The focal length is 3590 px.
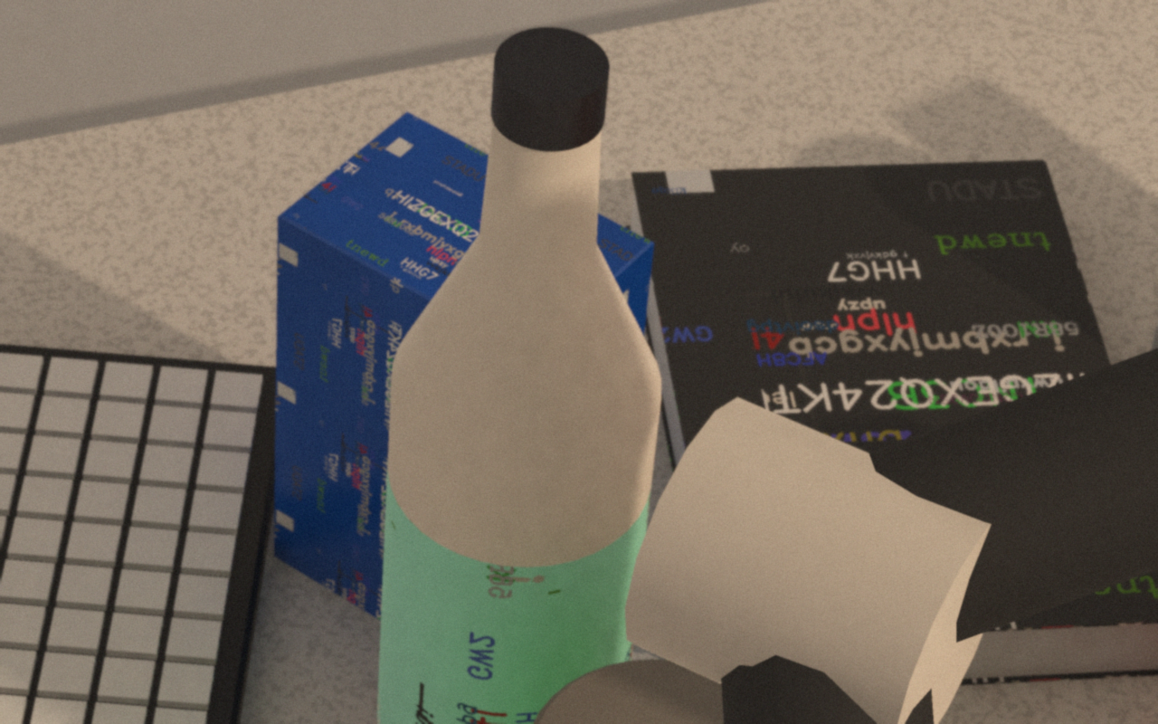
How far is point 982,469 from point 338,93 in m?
0.68

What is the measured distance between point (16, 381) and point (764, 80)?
13.20 inches

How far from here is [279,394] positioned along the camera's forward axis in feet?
3.77

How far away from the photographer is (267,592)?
1.19 meters

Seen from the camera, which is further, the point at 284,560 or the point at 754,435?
the point at 284,560

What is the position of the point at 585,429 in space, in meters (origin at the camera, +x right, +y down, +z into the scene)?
(0.002, 0.018, 0.980)

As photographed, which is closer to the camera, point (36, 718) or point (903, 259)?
point (36, 718)

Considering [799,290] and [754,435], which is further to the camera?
[799,290]

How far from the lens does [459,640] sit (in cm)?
103.2

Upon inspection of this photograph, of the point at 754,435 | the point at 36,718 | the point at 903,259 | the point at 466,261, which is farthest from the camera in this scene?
the point at 903,259

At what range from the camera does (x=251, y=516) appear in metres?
1.20

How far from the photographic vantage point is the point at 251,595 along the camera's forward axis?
117.3 centimetres

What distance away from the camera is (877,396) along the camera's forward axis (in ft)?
4.07

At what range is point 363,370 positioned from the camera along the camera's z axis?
1114 mm

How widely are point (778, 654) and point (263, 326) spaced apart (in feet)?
1.92

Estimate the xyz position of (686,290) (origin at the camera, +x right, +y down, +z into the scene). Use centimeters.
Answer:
(3.8, -2.5, 127.1)

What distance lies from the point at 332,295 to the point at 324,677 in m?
0.14

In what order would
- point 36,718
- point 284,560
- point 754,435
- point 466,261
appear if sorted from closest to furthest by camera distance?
1. point 754,435
2. point 466,261
3. point 36,718
4. point 284,560

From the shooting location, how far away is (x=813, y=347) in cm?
125.5

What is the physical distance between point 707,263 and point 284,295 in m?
0.21

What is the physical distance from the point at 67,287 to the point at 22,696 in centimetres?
20.7

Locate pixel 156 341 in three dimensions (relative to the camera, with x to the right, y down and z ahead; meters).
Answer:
(-0.150, -0.007, 1.274)

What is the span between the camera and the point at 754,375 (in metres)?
1.24
